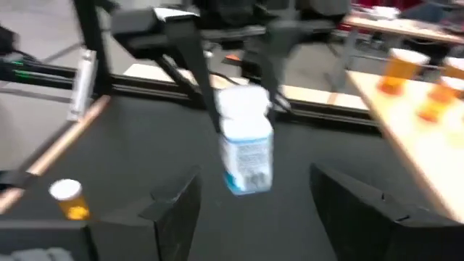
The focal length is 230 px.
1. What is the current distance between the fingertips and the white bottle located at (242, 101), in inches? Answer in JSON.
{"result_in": 3.1}
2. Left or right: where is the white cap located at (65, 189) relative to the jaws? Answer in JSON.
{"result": "left"}
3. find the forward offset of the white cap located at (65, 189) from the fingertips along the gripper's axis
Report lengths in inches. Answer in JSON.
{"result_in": 5.6}
